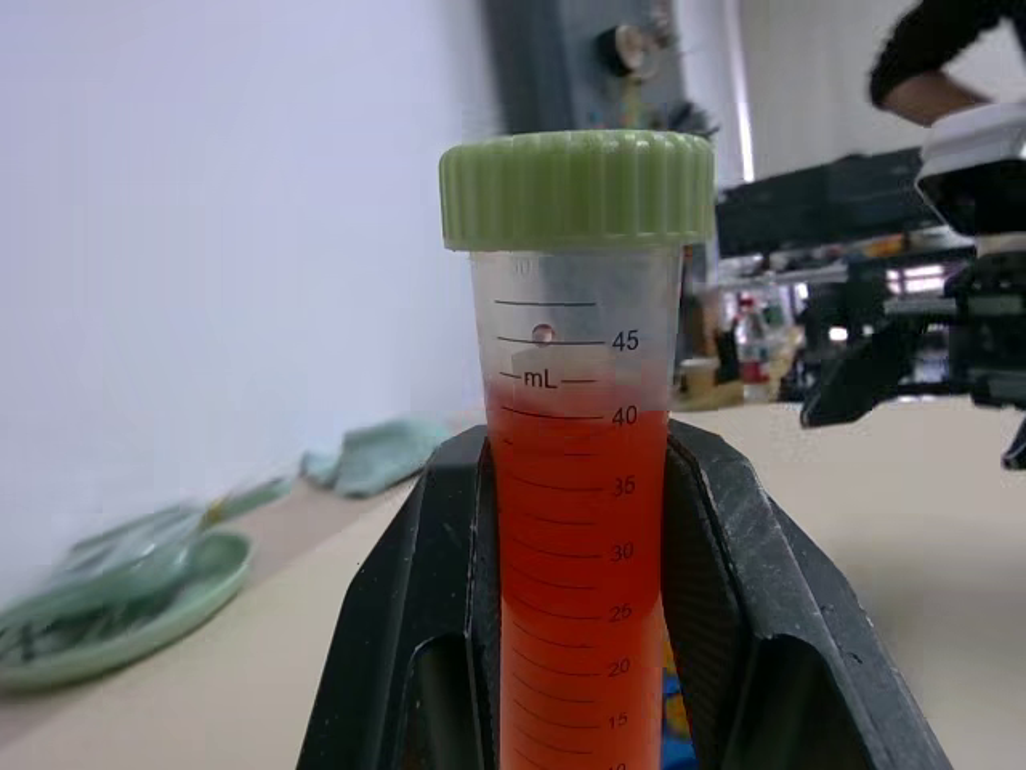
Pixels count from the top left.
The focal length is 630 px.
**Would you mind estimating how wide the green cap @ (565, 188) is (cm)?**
1.2

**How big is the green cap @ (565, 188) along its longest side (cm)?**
3.1

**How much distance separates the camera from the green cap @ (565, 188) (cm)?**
6.5

